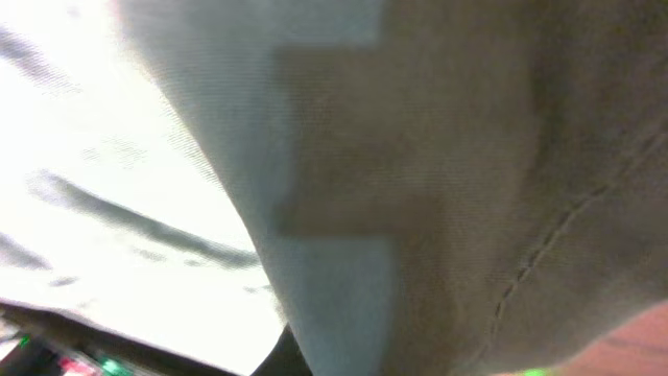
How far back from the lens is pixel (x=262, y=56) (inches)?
roughly 2.4 inches
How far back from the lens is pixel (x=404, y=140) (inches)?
roughly 2.5 inches
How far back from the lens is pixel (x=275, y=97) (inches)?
roughly 2.6 inches
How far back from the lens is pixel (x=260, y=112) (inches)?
roughly 2.7 inches
